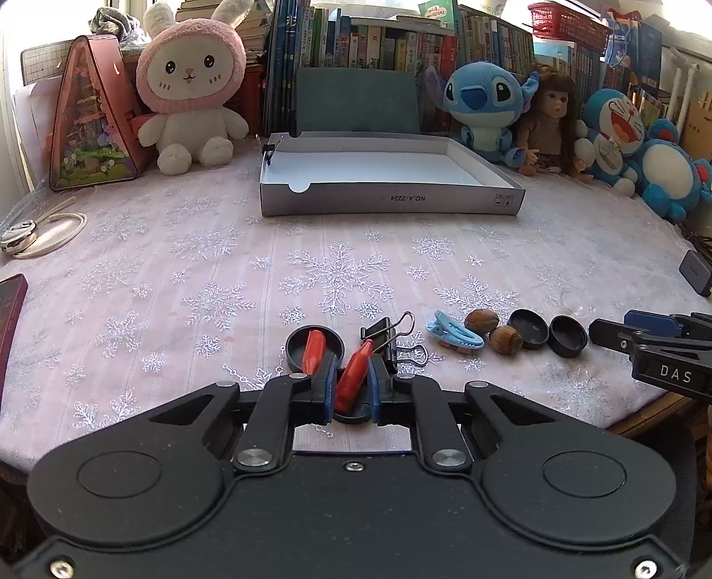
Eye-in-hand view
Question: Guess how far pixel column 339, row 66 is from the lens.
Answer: 20.8 inches

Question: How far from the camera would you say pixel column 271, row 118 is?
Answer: 21.3 inches

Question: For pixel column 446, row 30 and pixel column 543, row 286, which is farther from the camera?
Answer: pixel column 446, row 30

